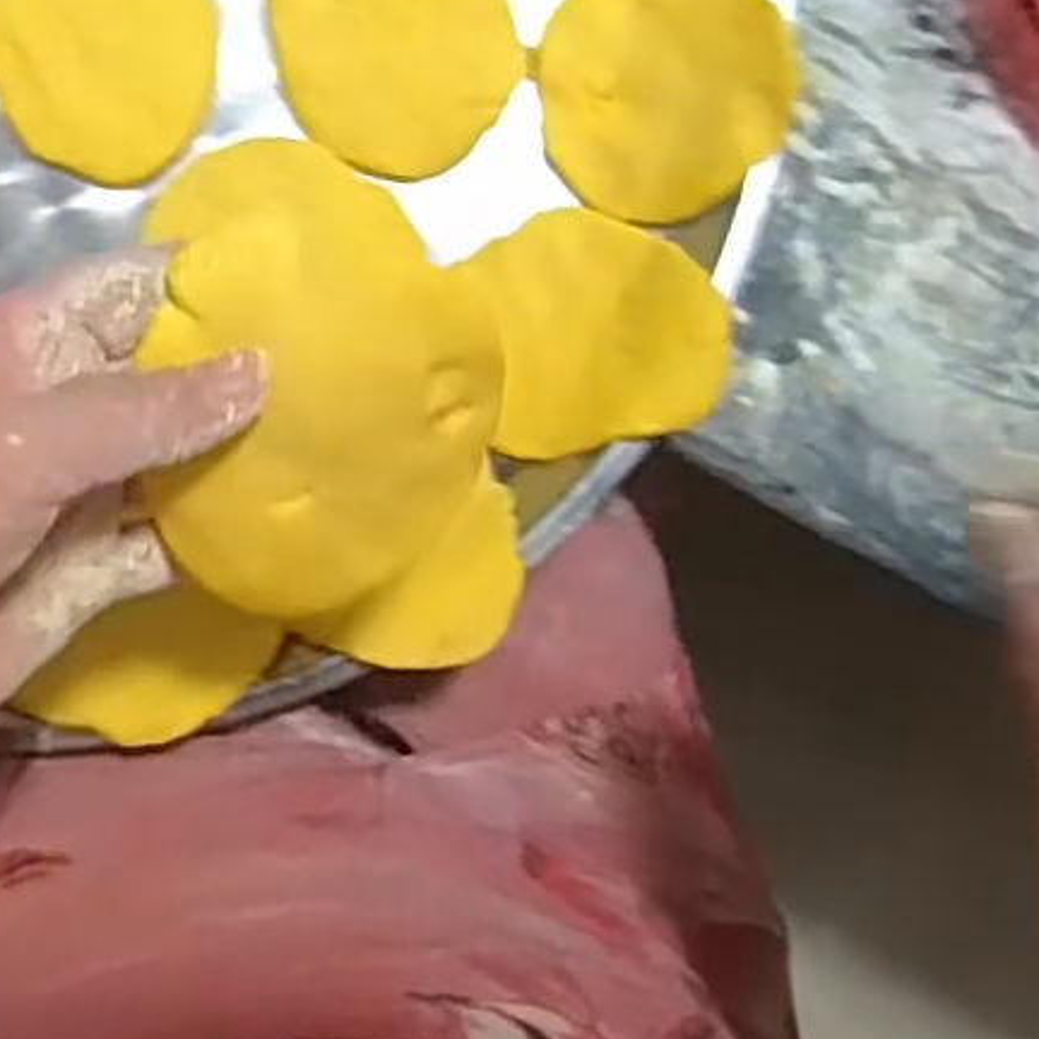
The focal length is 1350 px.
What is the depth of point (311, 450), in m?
0.293
